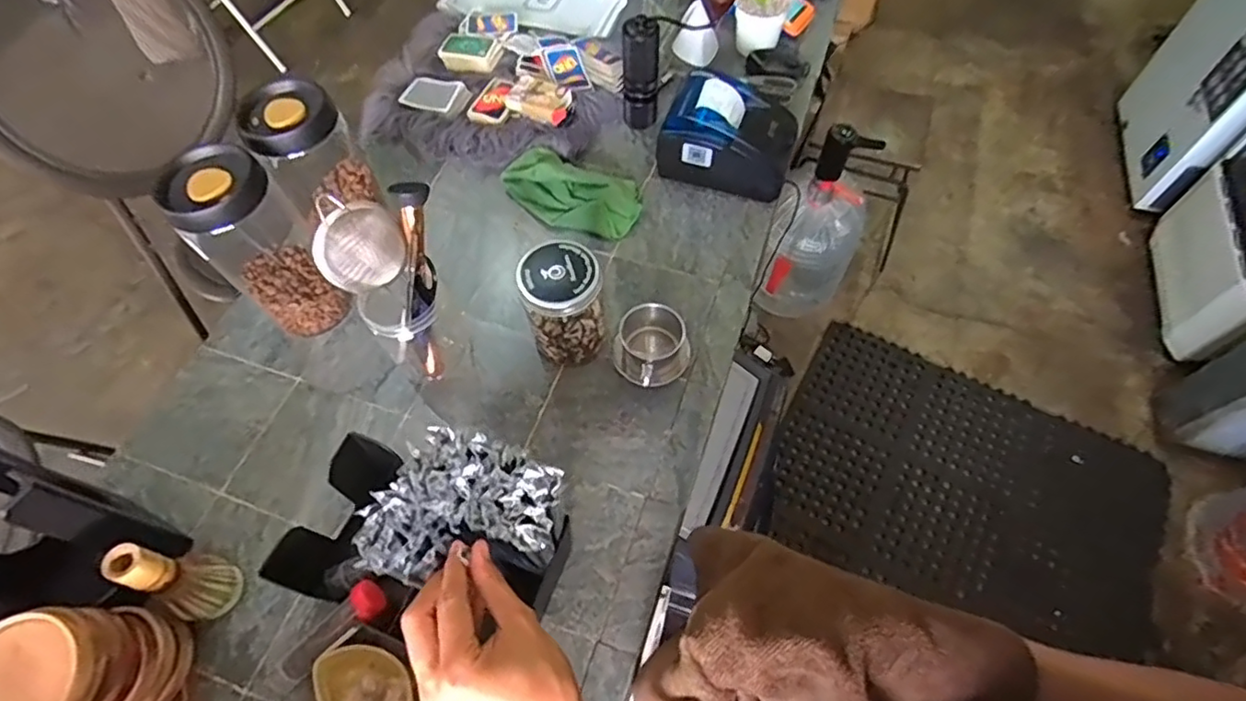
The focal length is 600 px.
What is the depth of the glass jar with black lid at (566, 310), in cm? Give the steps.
Edges: (560, 240), (560, 365)
Real size ~ 14.3 cm
Size in pixels = 365 - 240 = 125 px
Depth = focal length * real size / size in pixels = 600 * 14.3 / 125 = 68.6 cm
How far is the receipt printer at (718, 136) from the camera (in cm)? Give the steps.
Edges: (664, 118), (792, 151)
Real size ~ 18.2 cm
Size in pixels = sqrt((792 - 664)**2 + (151 - 118)**2) = 132 px
Depth = focal length * real size / size in pixels = 600 * 18.2 / 132 = 82.7 cm
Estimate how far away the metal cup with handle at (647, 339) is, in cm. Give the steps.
Edges: (651, 302), (651, 388)
Real size ~ 10.0 cm
Size in pixels = 388 - 302 = 86 px
Depth = focal length * real size / size in pixels = 600 * 10.0 / 86 = 69.8 cm
